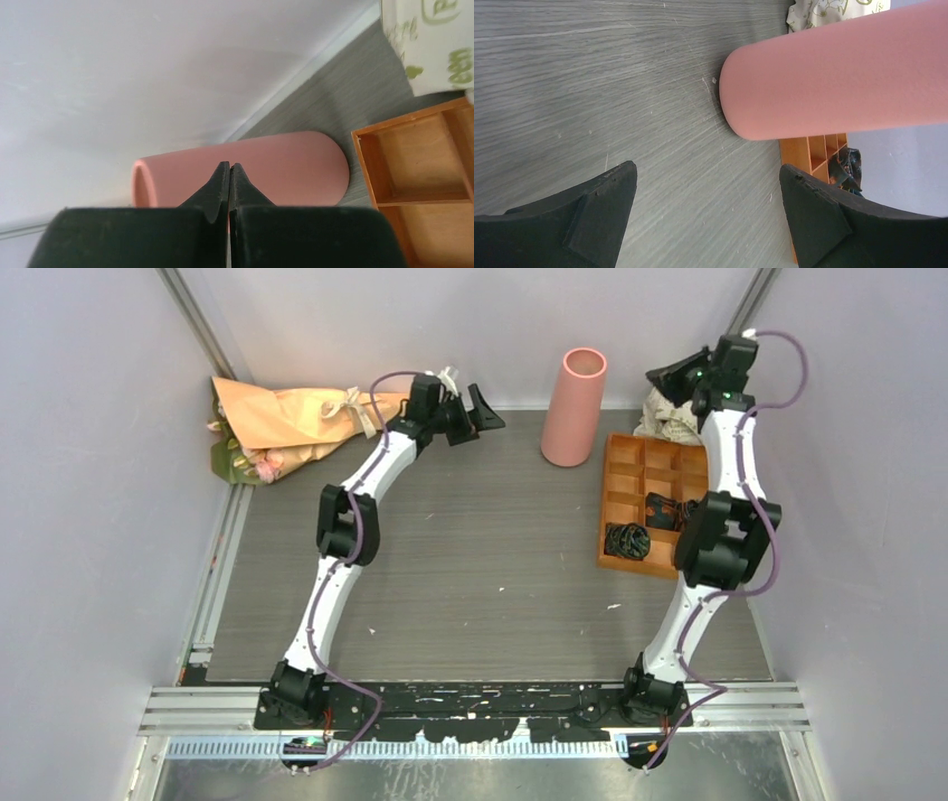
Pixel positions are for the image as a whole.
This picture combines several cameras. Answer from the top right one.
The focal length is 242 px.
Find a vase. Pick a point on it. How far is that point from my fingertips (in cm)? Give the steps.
Where the fingertips would meet: at (706, 164), depth ≈ 14.9 cm
Vase: at (838, 78), depth ≈ 20.7 cm
Ahead = object depth - fingertip depth = 20.7 - 14.9 = 5.8 cm
Right of the fingertips ≈ 11.2 cm
Down from the fingertips ≈ -6.7 cm
Straight-line distance = sqrt(ahead^2 + right^2 + down^2) = sqrt(5.8^2 + 11.2^2 + (-6.7)^2) = 14.3 cm
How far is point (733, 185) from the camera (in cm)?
30.6
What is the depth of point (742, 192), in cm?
32.2
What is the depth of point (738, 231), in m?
0.312
